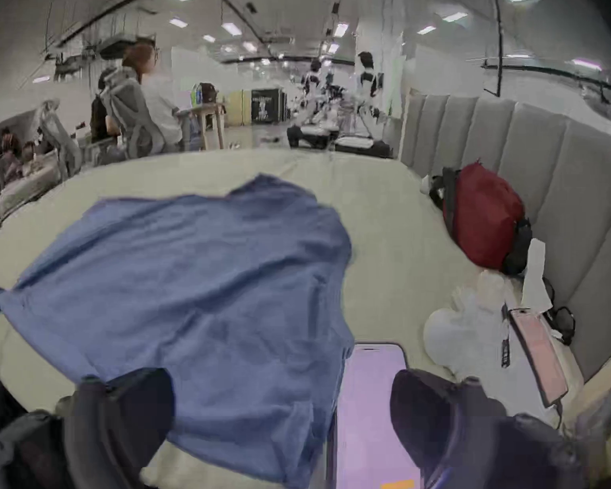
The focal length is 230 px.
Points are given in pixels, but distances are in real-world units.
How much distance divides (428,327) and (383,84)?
322.3 centimetres

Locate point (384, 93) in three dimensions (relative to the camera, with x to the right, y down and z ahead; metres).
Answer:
(1.152, -2.142, 2.660)

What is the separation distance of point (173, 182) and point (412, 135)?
3.213ft

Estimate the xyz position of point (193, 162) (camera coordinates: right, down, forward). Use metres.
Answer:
(-0.449, -0.343, 0.815)

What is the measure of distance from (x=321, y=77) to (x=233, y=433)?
4.22 m

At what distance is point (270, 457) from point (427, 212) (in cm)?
59.9

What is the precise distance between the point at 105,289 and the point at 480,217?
651 millimetres

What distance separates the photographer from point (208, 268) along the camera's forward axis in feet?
0.98

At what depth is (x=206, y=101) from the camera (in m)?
1.76

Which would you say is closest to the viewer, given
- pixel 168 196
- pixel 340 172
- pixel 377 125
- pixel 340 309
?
pixel 340 309

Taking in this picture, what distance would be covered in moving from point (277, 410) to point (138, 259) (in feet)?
1.02

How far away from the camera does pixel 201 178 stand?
644mm

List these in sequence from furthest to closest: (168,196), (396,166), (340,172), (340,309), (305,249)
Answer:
(396,166)
(340,172)
(168,196)
(305,249)
(340,309)

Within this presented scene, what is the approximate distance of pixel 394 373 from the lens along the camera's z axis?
18.5cm

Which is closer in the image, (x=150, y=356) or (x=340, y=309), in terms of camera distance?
(x=150, y=356)

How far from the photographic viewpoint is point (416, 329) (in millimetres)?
243

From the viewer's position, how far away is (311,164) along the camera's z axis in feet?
2.65

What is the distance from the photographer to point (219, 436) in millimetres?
125

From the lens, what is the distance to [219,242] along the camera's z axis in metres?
0.35

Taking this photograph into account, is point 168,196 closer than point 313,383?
No

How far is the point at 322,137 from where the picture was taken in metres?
3.53

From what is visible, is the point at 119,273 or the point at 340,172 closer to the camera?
the point at 119,273

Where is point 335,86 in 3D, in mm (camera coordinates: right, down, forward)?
(417, -2007, 2443)
